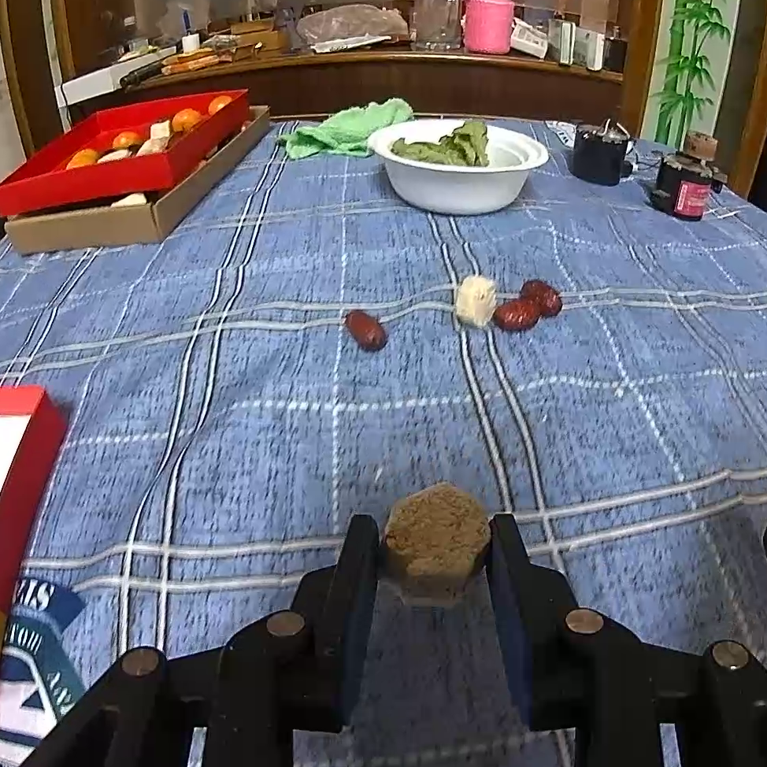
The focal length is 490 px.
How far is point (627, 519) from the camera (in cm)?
19.2
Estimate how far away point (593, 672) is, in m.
0.065
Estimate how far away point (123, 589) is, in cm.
15.6
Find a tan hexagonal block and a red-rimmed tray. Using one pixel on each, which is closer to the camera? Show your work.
Tan hexagonal block: pixel (437, 536), depth ≈ 11.0 cm
Red-rimmed tray: pixel (26, 448), depth ≈ 17.8 cm
Comparison: 11.0 < 17.8
Closer: tan hexagonal block
